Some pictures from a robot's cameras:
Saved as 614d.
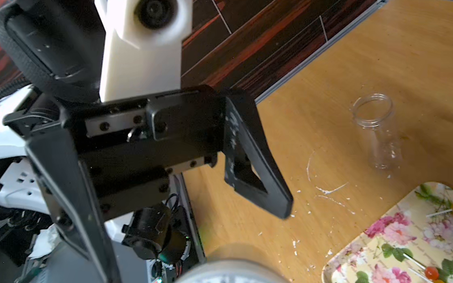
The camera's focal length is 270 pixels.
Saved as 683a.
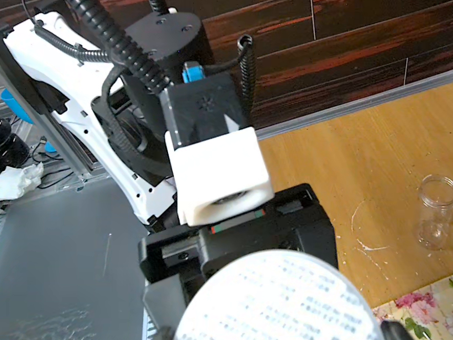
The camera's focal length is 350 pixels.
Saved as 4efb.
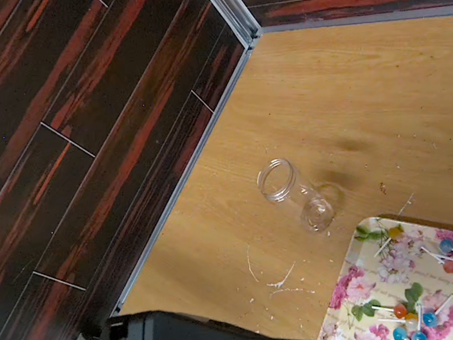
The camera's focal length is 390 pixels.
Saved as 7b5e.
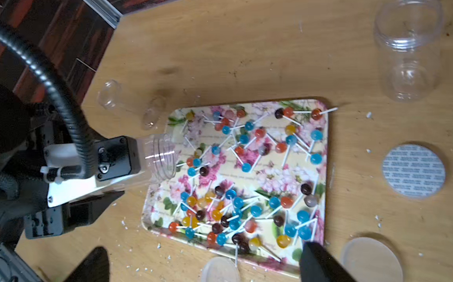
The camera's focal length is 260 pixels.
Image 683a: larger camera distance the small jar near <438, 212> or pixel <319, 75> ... Pixel <319, 75>.
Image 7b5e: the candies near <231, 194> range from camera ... 16 inches.
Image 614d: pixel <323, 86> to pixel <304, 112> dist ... 3 inches.
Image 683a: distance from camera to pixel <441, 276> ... 21 inches.
